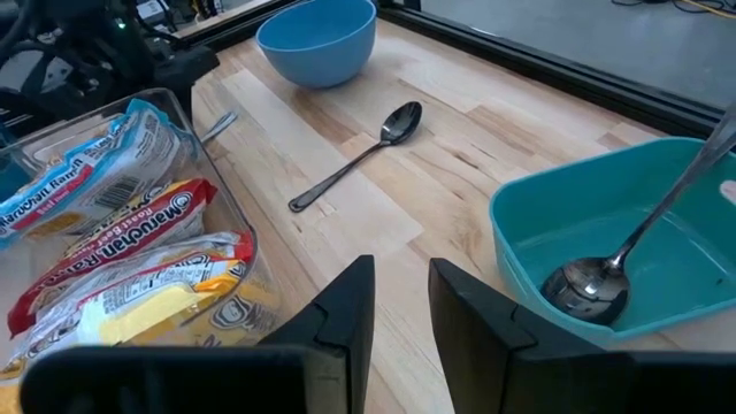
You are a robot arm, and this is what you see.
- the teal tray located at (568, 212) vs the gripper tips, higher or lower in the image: Higher.
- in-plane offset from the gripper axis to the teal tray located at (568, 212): Right: 13.4 centimetres / down: 4.1 centimetres.
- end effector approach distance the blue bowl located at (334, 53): 35.1 centimetres.
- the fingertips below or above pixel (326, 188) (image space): Below.
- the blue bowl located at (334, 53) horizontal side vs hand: Left.
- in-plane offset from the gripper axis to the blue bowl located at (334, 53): Left: 4.8 centimetres / up: 7.2 centimetres.
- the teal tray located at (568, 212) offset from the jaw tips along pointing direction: 15.5 centimetres.
